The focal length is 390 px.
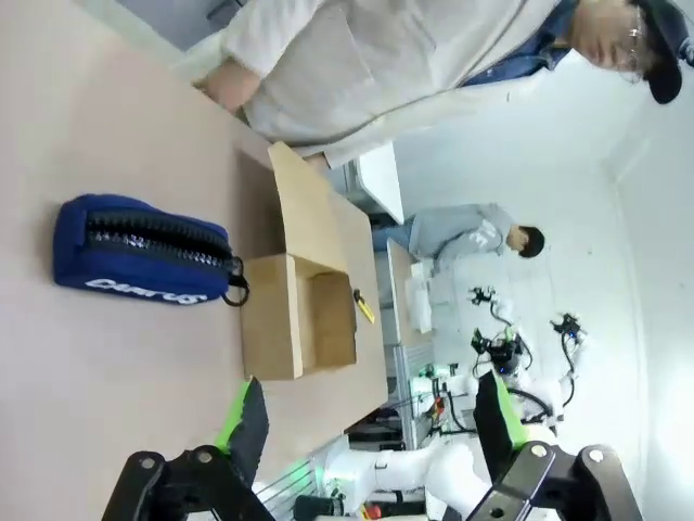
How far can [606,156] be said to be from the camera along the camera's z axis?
2828 millimetres

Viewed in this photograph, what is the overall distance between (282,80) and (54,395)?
0.603 metres

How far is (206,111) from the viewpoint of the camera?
0.563 metres

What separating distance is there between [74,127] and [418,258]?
7.878 ft

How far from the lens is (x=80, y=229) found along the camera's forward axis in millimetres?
271

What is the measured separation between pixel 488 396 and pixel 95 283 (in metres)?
0.332

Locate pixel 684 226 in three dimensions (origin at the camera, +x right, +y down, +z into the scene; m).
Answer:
(2.183, -0.261, 1.857)

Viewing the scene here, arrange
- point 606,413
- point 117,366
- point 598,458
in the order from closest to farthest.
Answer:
1. point 598,458
2. point 117,366
3. point 606,413

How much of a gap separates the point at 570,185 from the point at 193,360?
3.618m

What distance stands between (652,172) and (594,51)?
2480 millimetres

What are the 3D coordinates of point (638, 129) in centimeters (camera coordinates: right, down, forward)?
(214.1, -100.6, 220.5)

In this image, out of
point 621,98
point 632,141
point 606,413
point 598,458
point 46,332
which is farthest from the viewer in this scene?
point 606,413

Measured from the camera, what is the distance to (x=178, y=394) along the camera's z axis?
0.428m

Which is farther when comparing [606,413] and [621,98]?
[606,413]

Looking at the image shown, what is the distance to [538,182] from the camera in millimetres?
3282

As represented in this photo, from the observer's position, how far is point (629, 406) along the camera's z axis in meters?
2.742

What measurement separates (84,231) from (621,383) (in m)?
3.835

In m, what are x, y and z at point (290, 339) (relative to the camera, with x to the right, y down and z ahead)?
(-0.079, 0.101, 0.539)

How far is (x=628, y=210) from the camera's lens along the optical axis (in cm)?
277.8

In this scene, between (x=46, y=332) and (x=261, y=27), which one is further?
(x=261, y=27)

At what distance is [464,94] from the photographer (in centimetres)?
65.5

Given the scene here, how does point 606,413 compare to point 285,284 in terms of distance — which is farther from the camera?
point 606,413

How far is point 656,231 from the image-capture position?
7.574 feet
